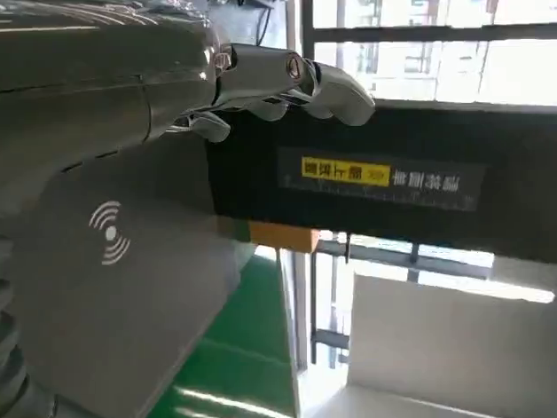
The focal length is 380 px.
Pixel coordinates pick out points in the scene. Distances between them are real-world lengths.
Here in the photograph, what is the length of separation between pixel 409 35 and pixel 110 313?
291.6cm

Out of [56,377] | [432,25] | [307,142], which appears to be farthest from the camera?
[432,25]

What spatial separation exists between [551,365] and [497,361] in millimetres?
366

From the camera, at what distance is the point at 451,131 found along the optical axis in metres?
0.34

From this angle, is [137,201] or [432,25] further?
[432,25]

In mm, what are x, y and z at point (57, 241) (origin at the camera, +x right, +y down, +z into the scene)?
(-164, 24, 280)

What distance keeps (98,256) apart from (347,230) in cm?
25.4

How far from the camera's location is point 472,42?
256.0cm

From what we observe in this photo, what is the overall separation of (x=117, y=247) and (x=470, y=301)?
317.2 centimetres

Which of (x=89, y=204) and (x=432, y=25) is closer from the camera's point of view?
(x=89, y=204)

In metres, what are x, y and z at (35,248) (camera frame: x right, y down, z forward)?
(-0.170, 0.028, 0.262)

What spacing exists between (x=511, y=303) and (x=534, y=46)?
5.915 ft

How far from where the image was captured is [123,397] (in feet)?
1.21

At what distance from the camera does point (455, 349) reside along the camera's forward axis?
3.18m

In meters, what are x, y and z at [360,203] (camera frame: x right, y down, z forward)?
(0.088, -0.006, 0.407)

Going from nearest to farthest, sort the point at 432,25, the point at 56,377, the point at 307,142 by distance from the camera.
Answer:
the point at 56,377, the point at 307,142, the point at 432,25

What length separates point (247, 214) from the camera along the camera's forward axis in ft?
1.54

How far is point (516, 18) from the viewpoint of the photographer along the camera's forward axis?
2387 millimetres

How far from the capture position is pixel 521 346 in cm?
292.0

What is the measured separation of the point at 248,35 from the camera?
1.963 ft

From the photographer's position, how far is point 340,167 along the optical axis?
398 millimetres

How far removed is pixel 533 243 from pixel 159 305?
385 mm

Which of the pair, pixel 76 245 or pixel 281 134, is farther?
pixel 281 134
